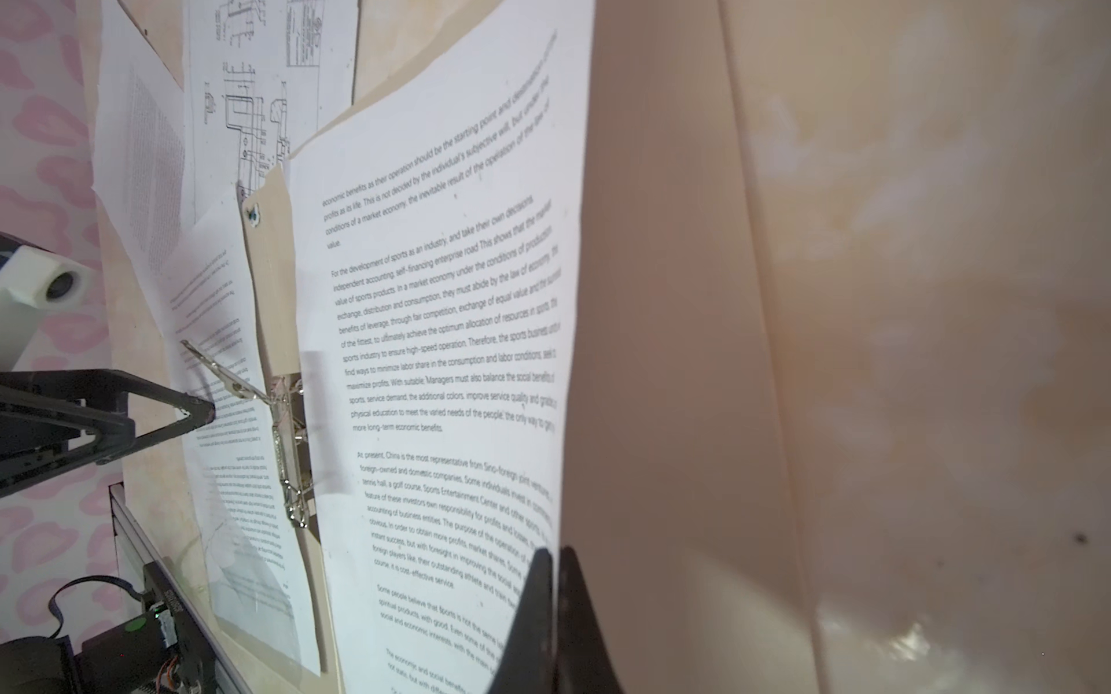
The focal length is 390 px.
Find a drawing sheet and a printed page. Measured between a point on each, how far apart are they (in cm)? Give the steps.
Drawing sheet: pixel (268, 63), depth ~ 21.4 cm
Printed page: pixel (249, 538), depth ~ 29.4 cm
Difference across the image ~ 29.1 cm
Depth difference = 29.4 - 21.4 = 8.0 cm
Straight-line distance = sqrt(difference across the image**2 + depth difference**2) = sqrt(29.1**2 + 8.0**2) = 30.2 cm
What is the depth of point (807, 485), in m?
0.09
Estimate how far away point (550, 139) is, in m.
0.11
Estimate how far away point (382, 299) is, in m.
0.17
